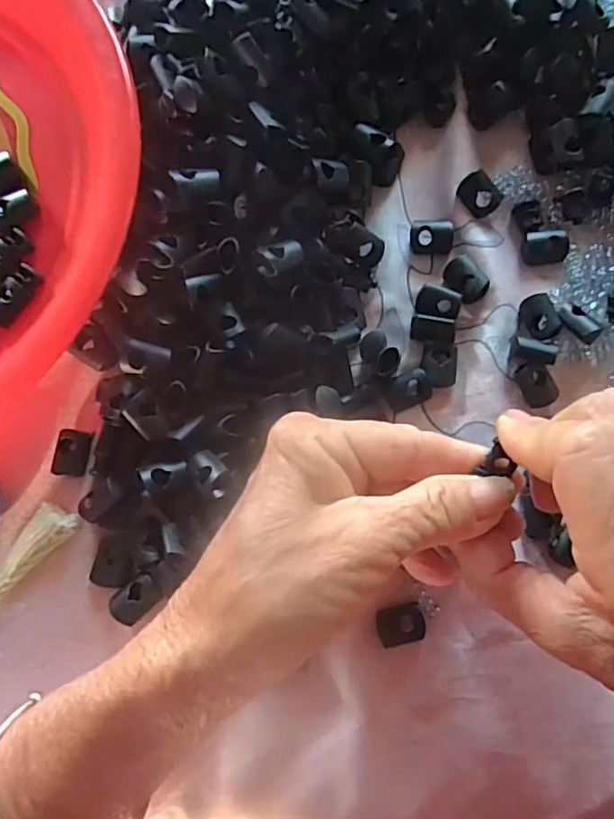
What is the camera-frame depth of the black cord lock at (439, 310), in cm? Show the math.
Edge pixels: (441, 286), (430, 343)
Actual size parallel to the image plane ≈ 2.6 cm
Apparent size = √((441 - 430)² + (343 - 286)²) = 58 px
Focal length ≈ 560 px
Depth = focal length · actual size / apparent size = 560 · 2.6 / 58 = 25.1 cm
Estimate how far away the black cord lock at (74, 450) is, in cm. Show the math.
Edge pixels: (76, 430), (67, 477)
Actual size parallel to the image plane ≈ 2.1 cm
Apparent size = √((76 - 67)² + (477 - 430)²) = 48 px
Depth = focal length · actual size / apparent size = 560 · 2.1 / 48 = 24.5 cm
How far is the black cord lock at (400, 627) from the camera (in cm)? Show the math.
Edge pixels: (376, 631), (425, 618)
Actual size parallel to the image plane ≈ 2.1 cm
Apparent size = √((425 - 376)² + (631 - 618)²) = 51 px
Depth = focal length · actual size / apparent size = 560 · 2.1 / 51 = 23.1 cm
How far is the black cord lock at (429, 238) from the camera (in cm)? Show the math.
Edge pixels: (409, 237), (454, 237)
Actual size parallel to the image plane ≈ 2.1 cm
Apparent size = 454 - 409 = 45 px
Depth = focal length · actual size / apparent size = 560 · 2.1 / 45 = 26.1 cm
